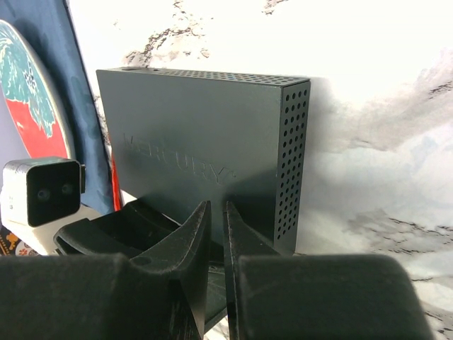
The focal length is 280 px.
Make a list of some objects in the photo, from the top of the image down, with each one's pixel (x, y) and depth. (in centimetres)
1. blue cloth: [46, 25], 26.8 cm
2. round decorated plate: [33, 103], 37.6 cm
3. dark gray metal box: [180, 139], 16.0 cm

